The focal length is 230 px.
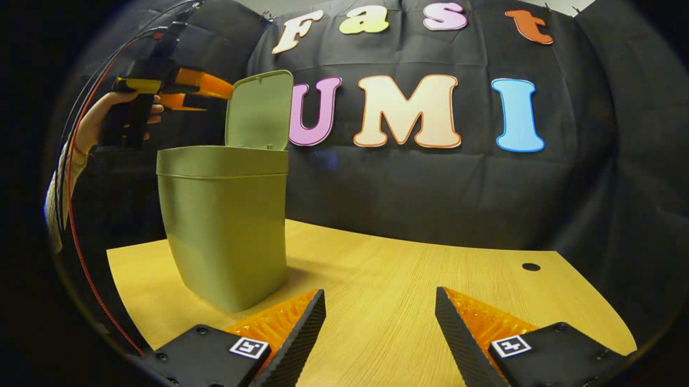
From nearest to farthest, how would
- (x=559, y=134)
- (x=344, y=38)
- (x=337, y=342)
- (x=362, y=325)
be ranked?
(x=337, y=342) → (x=362, y=325) → (x=559, y=134) → (x=344, y=38)

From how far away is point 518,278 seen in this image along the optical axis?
388 mm

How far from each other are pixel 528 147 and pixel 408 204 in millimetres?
461

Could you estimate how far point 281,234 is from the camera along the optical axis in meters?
0.41

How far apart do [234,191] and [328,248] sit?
1.412 ft

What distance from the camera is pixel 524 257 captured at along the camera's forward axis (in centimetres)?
49.8

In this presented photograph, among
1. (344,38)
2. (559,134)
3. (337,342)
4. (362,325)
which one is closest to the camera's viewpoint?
(337,342)

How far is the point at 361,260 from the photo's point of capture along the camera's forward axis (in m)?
0.58

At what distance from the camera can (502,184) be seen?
22.48 inches

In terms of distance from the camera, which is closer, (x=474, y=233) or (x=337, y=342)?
(x=337, y=342)

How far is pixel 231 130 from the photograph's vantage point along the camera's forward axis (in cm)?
47.3

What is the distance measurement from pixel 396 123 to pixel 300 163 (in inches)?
17.28

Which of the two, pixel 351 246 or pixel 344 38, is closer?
pixel 351 246

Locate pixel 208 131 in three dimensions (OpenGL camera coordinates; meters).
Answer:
(-0.699, 0.338, -0.937)

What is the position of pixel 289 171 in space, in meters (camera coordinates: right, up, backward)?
(-0.247, 0.110, -0.978)

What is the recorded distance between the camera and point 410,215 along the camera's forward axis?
28.90 inches

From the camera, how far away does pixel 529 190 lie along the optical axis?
1.722ft

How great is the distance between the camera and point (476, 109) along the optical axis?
582 millimetres

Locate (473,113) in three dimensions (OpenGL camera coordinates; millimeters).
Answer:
(400, 294, -590)

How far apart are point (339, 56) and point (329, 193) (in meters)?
0.67

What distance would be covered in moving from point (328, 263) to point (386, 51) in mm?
872

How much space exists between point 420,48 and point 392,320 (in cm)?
94.6

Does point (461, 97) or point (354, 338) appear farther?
point (461, 97)
